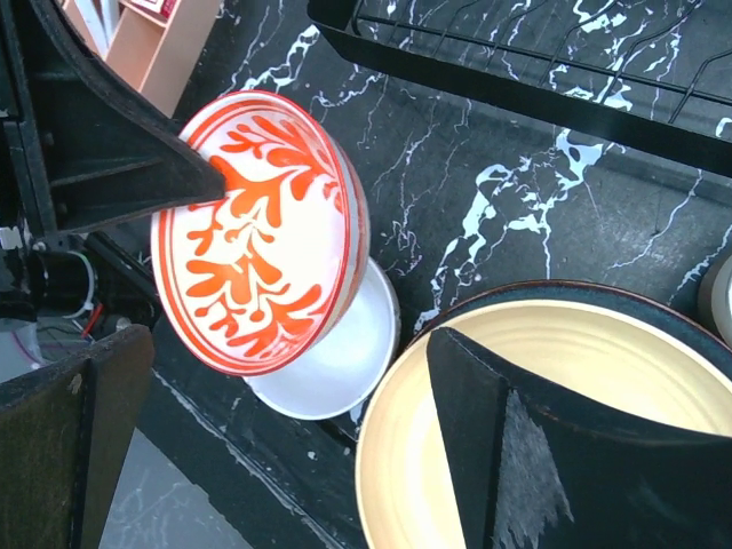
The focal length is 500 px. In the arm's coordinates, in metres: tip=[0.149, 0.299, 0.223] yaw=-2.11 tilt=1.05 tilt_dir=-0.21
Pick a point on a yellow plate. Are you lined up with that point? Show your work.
Yellow plate: at (580, 343)
Going straight down, the gripper lands at: (450, 329)
Error right in the image ≈ 0.077 m
Error up in the image ≈ -0.008 m
Image right, in the arm's axes = (cos(yaw), sin(yaw)) = (cos(-2.11), sin(-2.11)) = (-0.513, -0.858)
Image up, in the arm's axes = (-sin(yaw), cos(yaw)) = (0.858, -0.513)
Move = error right × image right + error up × image up = 0.077 × (-0.513, -0.858) + (-0.008) × (0.858, -0.513) = (-0.046, -0.062) m
Goal = tip + move = (0.149, 0.299) + (-0.046, -0.062) = (0.103, 0.237) m
Distance to move = √((-0.046)² + (-0.062)²) = 0.077 m
Lined up (within 0.02 m)? 0.077 ≥ 0.02, so no
